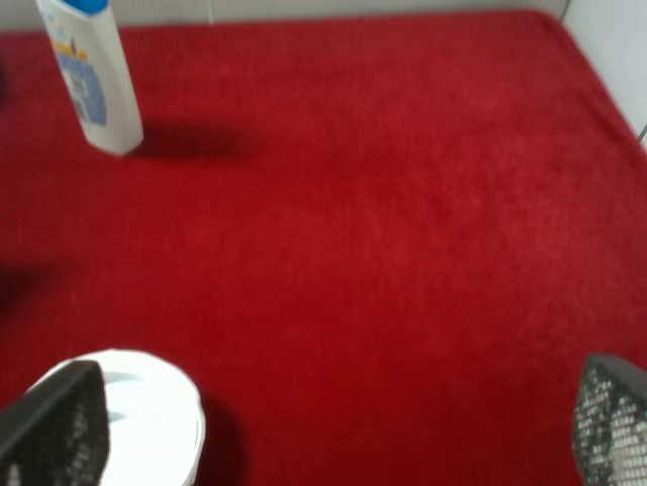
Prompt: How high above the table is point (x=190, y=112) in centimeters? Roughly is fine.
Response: 0 centimeters.

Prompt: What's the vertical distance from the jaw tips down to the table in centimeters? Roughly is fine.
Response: 25 centimeters.

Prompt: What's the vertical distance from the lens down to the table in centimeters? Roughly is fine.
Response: 36 centimeters.

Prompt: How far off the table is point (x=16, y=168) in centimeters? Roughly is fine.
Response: 0 centimeters.

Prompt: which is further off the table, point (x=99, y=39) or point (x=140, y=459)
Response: Point (x=99, y=39).

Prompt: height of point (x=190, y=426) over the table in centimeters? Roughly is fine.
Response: 3 centimeters.

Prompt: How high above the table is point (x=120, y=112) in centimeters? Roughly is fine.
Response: 4 centimeters.

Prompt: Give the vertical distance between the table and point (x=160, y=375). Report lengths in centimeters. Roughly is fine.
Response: 3 centimeters.

